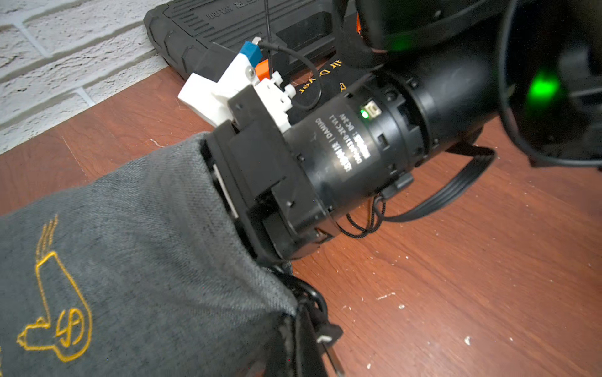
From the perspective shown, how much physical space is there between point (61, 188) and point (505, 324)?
53.6 cm

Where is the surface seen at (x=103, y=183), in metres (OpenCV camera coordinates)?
(-0.128, -0.007, 0.140)

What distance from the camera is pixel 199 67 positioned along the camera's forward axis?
28.2 centimetres

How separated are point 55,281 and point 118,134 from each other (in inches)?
11.48

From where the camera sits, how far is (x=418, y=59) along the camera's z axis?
9.2cm

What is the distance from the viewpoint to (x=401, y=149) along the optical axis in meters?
0.09

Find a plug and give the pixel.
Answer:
(327,339)

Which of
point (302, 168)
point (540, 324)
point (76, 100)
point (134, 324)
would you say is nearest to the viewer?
point (302, 168)

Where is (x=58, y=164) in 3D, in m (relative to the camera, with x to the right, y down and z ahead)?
(-0.353, -0.042, 0.312)

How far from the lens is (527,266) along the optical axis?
8.41 inches

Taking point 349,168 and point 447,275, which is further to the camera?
point 447,275

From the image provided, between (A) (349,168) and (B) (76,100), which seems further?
(B) (76,100)

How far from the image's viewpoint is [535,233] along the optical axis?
230 mm

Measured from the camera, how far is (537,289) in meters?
0.20

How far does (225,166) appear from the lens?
0.302ft

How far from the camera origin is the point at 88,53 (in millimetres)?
365

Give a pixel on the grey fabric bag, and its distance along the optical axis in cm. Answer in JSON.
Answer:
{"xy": [129, 260], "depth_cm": 12.0}

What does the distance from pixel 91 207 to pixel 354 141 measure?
0.16 metres

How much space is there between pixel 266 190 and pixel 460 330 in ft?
0.74

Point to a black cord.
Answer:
[456,189]
